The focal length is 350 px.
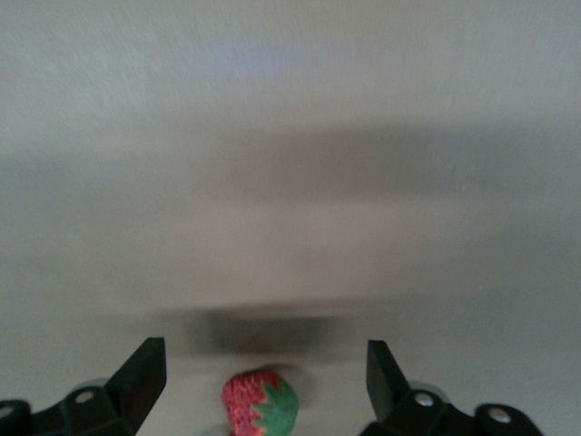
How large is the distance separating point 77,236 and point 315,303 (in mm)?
115

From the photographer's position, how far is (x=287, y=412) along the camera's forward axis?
168 millimetres

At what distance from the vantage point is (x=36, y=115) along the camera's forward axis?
0.472 feet

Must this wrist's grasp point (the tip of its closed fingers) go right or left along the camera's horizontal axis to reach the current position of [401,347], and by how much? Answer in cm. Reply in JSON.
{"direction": "right", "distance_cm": 6.6}

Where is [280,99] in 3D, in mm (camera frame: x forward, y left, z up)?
(142, 5, 49)

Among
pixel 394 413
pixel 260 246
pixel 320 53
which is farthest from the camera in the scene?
pixel 260 246

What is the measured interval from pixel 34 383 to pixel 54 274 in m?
0.07

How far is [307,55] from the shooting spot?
13.7cm

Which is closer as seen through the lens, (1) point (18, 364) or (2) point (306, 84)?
(2) point (306, 84)

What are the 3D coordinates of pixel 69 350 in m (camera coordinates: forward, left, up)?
(0.178, 0.114, -0.067)

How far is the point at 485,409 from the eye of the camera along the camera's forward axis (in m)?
0.10

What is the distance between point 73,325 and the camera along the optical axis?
0.17m

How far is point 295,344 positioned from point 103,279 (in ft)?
0.32

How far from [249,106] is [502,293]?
14.6 centimetres

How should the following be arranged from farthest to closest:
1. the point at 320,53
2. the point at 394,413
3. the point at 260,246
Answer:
1. the point at 260,246
2. the point at 320,53
3. the point at 394,413

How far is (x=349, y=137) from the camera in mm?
147

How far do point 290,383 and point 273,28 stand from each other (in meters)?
0.17

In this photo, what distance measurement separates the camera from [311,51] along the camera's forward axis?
137 mm

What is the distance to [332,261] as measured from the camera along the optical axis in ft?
0.54

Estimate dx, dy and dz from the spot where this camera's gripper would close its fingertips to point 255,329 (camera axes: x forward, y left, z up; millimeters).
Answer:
(11, 8, 5)

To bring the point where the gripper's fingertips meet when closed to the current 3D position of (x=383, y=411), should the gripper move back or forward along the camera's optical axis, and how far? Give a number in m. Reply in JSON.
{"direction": "back", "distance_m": 0.043}

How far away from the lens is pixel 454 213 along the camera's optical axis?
0.16m

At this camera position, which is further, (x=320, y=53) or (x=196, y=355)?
(x=196, y=355)

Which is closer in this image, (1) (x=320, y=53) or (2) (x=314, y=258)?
(1) (x=320, y=53)

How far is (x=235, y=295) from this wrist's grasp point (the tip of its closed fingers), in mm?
29

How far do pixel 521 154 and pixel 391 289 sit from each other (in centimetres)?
8.1

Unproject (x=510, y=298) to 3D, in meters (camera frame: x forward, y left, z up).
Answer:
(0.168, -0.105, -0.038)
